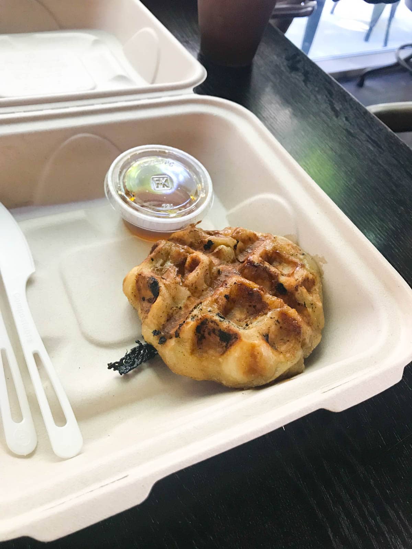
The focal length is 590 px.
Next, the distance between the clear plastic lid at 159,188 and the waffle at 228,304.
[A] 0.056 m
[B] 0.108 m
[C] 0.208 m
[D] 0.029 m
-> [B]
How far is the waffle at 228,304 from me, looking through this camera?
[A] 0.305 m
[B] 1.347 m
[C] 2.830 m
[D] 0.641 m
-> [A]
Say which is nearer to the lens: the surface at 345,377 or the clear plastic lid at 159,188.
[A] the clear plastic lid at 159,188
[B] the surface at 345,377
-> [B]
Which has the lower depth value, the surface at 116,142 or the surface at 340,254?
[A] the surface at 116,142
[B] the surface at 340,254
-> [B]
Under 0.12 m from the camera, the surface at 390,321?
[A] No
[B] Yes
-> [A]
